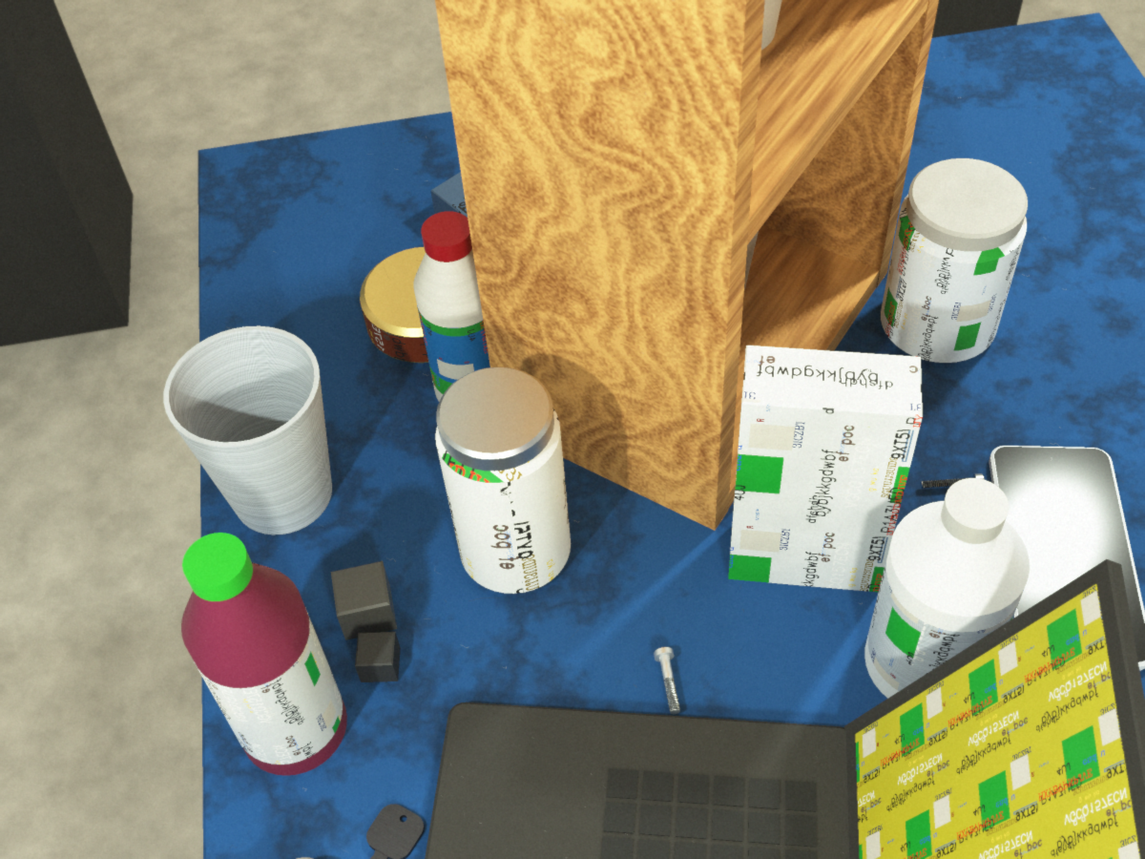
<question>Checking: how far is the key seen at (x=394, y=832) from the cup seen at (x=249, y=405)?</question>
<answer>~28.4 cm</answer>
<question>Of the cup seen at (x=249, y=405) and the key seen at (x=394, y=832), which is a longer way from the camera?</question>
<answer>The cup</answer>
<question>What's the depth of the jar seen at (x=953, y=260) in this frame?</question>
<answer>~83.8 cm</answer>
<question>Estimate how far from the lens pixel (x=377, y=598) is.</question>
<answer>~79.1 cm</answer>
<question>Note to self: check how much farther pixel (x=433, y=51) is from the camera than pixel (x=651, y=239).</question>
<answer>~180.1 cm</answer>
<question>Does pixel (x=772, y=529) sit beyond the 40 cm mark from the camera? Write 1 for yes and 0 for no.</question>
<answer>1</answer>
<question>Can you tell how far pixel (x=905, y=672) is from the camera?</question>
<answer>~73.9 cm</answer>
